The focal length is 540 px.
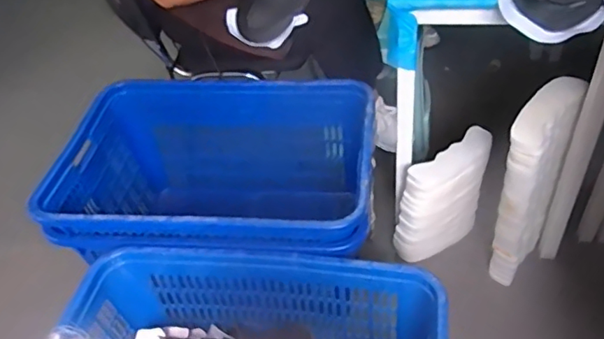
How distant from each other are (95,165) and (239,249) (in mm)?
529

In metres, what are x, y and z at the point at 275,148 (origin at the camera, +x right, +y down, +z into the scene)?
(-0.082, -0.065, 1.711)

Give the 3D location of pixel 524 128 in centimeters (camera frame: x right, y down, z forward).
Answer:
(49.4, -9.0, 116.9)

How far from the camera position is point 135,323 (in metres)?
1.270

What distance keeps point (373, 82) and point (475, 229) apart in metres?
0.572

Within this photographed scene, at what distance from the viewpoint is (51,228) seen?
4.105ft

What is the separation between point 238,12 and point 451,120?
4.205 feet

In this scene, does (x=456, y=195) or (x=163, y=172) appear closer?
(x=456, y=195)

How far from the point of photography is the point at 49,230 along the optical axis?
1.264 m

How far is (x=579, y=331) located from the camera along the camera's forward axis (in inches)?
64.79

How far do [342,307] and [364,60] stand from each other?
808 millimetres

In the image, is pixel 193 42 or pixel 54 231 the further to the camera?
pixel 193 42

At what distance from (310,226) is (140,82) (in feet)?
2.486

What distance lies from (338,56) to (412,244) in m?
0.623

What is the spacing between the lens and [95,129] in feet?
4.952

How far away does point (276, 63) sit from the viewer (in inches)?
66.36

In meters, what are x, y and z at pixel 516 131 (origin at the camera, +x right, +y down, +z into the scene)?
(0.477, -0.084, 1.172)

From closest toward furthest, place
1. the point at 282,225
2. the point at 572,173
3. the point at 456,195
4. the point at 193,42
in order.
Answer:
the point at 282,225
the point at 572,173
the point at 456,195
the point at 193,42

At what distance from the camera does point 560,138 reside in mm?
1290

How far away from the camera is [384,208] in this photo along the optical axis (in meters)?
1.606

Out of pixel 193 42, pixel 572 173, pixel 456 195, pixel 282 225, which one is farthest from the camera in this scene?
pixel 193 42

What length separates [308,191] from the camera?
1747 mm

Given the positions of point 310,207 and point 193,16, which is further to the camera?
point 310,207
